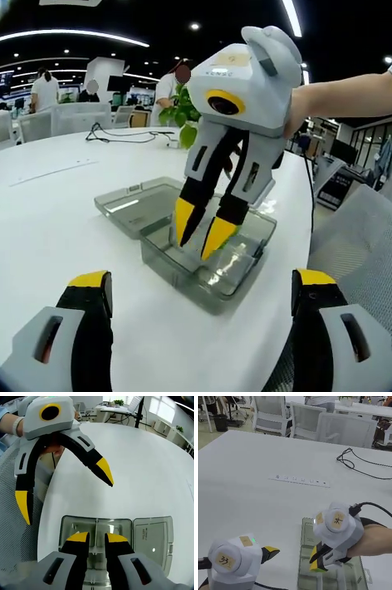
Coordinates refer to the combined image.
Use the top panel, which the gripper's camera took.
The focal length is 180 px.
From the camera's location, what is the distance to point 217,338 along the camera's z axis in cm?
12.4

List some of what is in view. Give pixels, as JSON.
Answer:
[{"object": "open clear box", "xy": [179, 277]}]

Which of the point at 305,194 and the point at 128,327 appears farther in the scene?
the point at 305,194

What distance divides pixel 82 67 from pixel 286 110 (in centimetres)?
653.8

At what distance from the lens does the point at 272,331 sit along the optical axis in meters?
0.131

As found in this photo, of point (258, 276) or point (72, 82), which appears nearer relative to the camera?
point (258, 276)

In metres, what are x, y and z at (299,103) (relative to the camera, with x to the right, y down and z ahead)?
(0.115, -0.103, 0.151)

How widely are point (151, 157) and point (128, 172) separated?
15.8 centimetres

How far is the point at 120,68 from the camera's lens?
4.094 m

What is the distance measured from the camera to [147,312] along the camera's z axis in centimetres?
13.9

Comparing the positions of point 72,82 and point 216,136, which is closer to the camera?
point 216,136

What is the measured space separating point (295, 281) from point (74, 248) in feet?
0.791

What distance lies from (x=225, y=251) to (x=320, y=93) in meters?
0.255

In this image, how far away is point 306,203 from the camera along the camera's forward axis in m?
0.459

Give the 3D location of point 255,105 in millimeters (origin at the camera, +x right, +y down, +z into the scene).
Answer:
(37, -57, 94)

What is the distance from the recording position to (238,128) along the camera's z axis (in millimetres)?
145

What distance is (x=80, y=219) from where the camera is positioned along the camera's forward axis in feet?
0.767

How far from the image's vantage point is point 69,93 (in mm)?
3697
